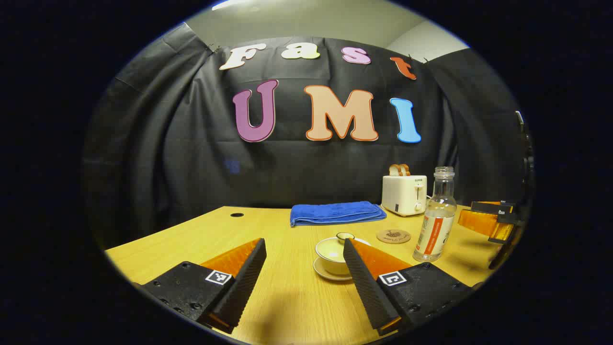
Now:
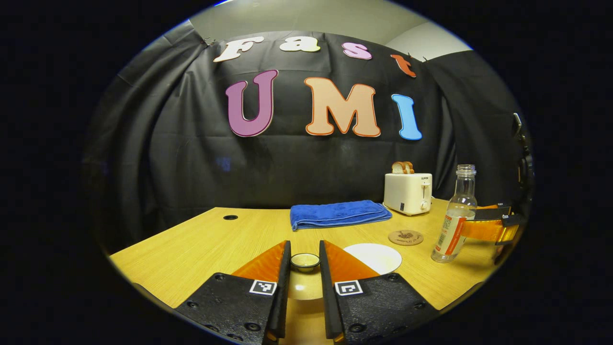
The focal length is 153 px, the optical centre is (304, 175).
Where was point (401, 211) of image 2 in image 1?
[396, 211]
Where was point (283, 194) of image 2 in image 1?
[287, 194]
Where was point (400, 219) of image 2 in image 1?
[394, 219]
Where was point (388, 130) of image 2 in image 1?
[386, 133]
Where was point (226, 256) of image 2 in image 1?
[230, 245]
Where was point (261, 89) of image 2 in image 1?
[264, 98]
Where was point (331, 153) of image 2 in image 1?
[330, 157]
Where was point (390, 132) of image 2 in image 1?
[388, 135]
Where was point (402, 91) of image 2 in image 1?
[401, 94]
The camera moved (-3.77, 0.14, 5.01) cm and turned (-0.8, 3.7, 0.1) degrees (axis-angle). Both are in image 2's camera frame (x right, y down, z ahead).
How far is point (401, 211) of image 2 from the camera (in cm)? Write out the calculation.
Same point in image 1: (396, 211)
Lens distortion: too large to triangulate
Estimated depth ≈ 45.0 cm
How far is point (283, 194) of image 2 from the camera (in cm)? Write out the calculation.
Same point in image 1: (287, 194)
Lens distortion: small
Without the rotation = (287, 194) rotated by (0.8, -3.7, -0.1) degrees = (277, 192)
Parallax in x = 277 - 283 = -6 px, too small to triangulate
Estimated depth ≈ 61.8 cm
